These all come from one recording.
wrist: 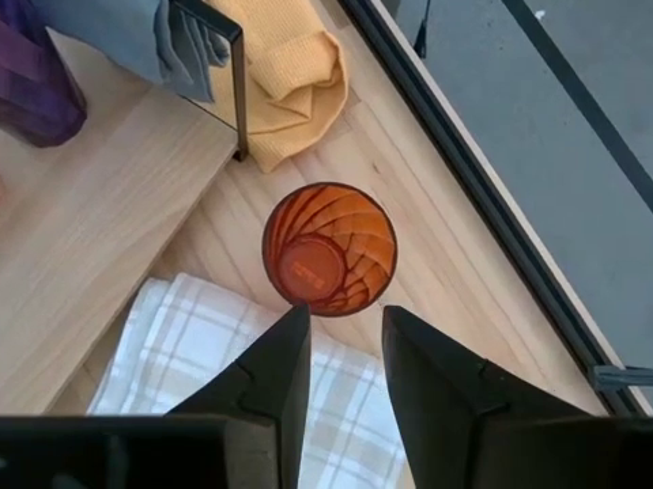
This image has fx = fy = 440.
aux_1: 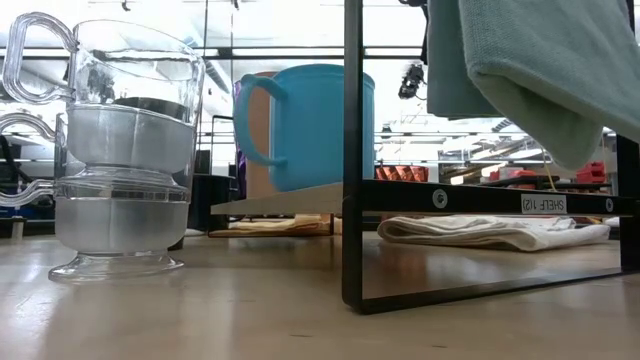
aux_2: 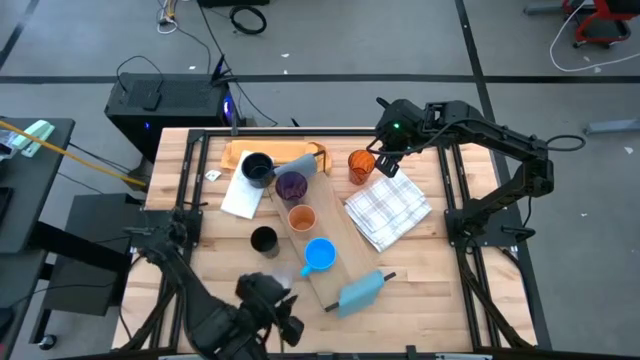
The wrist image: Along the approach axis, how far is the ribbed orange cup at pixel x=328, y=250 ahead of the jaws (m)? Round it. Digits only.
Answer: 0.27
